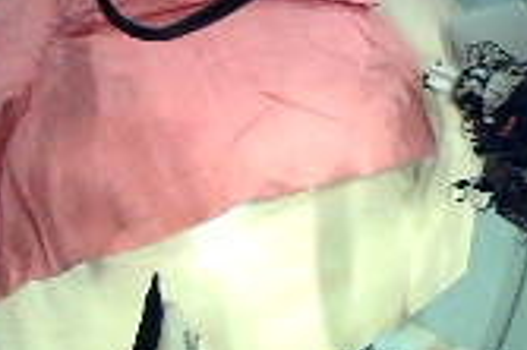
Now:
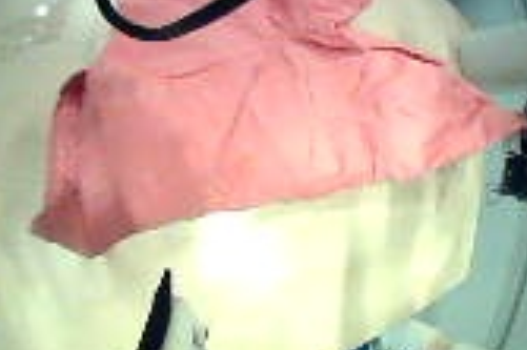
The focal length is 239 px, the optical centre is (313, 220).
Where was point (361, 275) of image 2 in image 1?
[347, 286]
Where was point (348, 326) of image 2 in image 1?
[336, 338]
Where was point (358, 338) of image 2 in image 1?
[348, 349]
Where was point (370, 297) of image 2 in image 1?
[359, 307]
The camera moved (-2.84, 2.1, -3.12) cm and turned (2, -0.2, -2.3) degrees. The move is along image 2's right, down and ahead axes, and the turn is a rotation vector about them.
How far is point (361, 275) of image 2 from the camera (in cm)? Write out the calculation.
In image 1: (347, 286)
Lens distortion: small
Corrected for the turn = (347, 286) rotated by (-2, 0.2, 2.3) degrees = (345, 296)
Parallax in y = 296 - 275 = 21 px
Pixels from centre = 296 - 220 = 76 px
Depth = (focal length · move down - pixels from centre · move ahead) / parallax = (239 · 2.1 - 76 · (-3.12)) / 21 = (501.9 - (-237.12)) / 21 = 739.02 / 21 = 35.2 cm
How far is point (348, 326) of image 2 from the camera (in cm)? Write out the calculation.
In image 1: (336, 338)
Lens distortion: too large to triangulate
Estimated depth ≈ 36.2 cm
